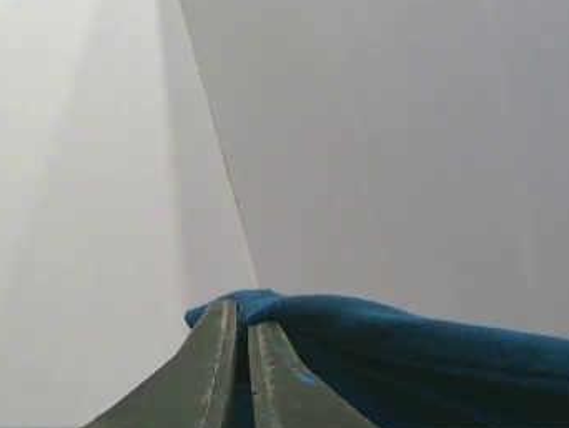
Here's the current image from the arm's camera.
**Question:** Tell me the distance between the camera and pixel (203, 205). Reply in plain English.
**Answer:** Its depth is about 883 mm.

**Question:** I need to know: is pixel (566, 77) nearer the camera than pixel (188, 425) is? Reply YES or NO.
**Answer:** NO

**Question:** Of the two, pixel (178, 45) and pixel (89, 44), which one is farther back? Reply in plain English.
**Answer:** pixel (178, 45)

**Question:** Estimate the camera's range to pixel (410, 204). Reply in plain English.
**Answer:** It's roughly 918 mm from the lens.

